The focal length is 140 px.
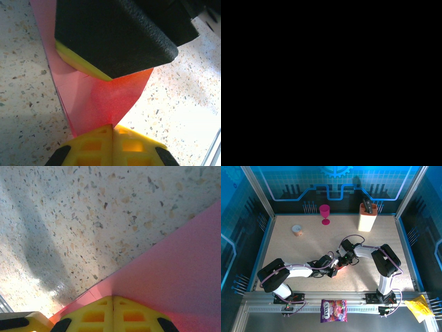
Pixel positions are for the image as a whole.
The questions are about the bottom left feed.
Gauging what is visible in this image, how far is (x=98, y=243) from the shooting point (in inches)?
3.38

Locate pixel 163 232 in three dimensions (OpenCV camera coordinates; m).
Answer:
(0.024, -0.008, 0.063)

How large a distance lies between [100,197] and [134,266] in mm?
42

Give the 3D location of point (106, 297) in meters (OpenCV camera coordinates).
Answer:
(-0.003, 0.030, 0.087)

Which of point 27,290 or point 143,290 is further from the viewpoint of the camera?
point 27,290

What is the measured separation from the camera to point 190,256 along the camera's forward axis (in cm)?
6.0

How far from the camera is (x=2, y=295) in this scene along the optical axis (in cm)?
23.5

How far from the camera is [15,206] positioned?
126mm

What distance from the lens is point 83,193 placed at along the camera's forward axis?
8.1 cm

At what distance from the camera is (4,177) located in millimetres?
122

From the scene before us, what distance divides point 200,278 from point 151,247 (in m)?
0.03

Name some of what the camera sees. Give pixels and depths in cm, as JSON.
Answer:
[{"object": "paper", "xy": [182, 264], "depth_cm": 6.2}]

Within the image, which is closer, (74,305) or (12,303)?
(74,305)

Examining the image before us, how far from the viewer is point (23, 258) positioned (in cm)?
14.9

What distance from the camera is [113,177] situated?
0.07 metres

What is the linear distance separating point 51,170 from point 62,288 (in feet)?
0.30

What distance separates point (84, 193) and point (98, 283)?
58 millimetres

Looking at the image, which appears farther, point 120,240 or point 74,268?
point 74,268
